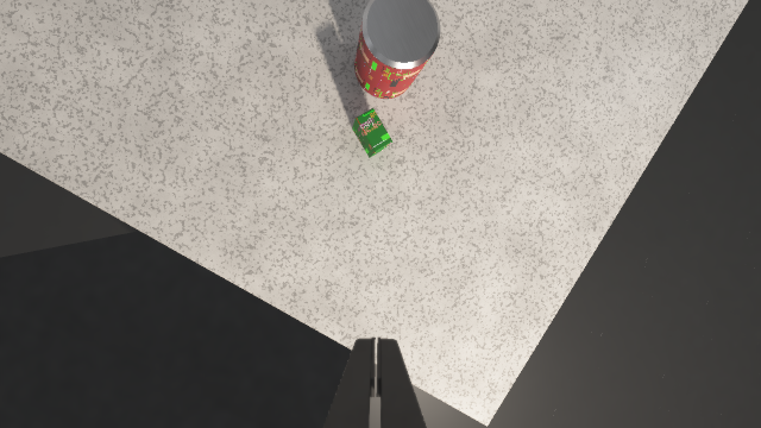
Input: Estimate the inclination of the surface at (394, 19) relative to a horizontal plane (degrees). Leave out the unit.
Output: 0
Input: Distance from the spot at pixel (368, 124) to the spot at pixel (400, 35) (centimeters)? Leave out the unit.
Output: 9
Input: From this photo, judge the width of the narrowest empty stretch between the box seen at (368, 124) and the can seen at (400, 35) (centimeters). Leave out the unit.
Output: 3
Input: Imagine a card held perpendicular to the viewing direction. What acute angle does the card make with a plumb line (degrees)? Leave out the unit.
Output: 81
